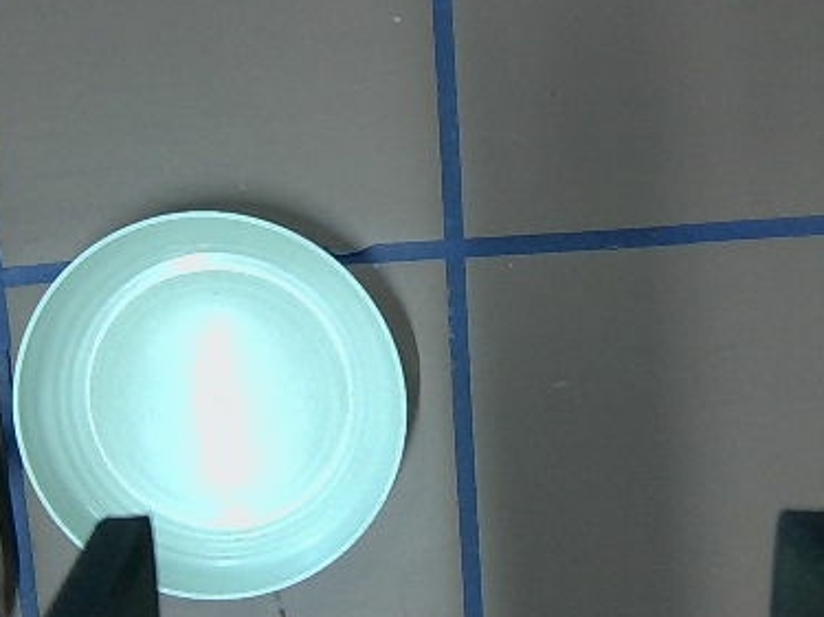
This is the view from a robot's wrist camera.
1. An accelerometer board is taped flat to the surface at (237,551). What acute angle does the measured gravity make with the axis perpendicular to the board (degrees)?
22
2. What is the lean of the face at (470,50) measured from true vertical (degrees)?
90
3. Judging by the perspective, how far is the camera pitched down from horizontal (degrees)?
81
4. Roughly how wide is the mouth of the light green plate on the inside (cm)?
19
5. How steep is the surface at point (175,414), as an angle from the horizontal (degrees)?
2
